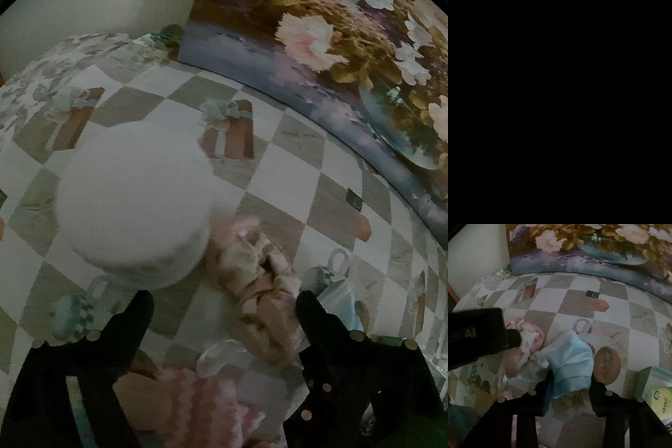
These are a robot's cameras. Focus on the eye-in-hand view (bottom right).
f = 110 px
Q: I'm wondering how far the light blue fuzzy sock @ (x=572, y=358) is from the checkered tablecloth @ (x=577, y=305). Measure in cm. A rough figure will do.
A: Straight line: 11 centimetres.
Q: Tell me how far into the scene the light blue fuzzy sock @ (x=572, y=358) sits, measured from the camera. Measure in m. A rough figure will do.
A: About 0.10 metres from the camera.
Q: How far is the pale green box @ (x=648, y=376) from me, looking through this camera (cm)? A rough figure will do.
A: 8 centimetres, roughly.
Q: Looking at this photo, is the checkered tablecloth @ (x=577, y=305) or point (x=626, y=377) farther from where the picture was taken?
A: I'd go with the checkered tablecloth @ (x=577, y=305).
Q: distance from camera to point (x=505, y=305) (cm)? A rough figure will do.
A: It's about 22 centimetres away.
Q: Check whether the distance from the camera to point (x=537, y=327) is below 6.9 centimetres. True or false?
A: False
